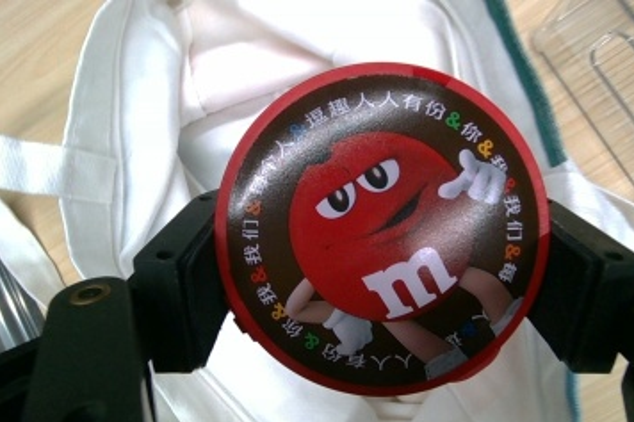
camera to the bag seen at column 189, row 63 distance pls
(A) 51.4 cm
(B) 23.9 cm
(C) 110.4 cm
(B) 23.9 cm
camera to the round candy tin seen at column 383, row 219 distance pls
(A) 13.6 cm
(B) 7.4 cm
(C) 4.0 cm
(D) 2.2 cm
(B) 7.4 cm
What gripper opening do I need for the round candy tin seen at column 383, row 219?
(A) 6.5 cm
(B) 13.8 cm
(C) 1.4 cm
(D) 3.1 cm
(A) 6.5 cm
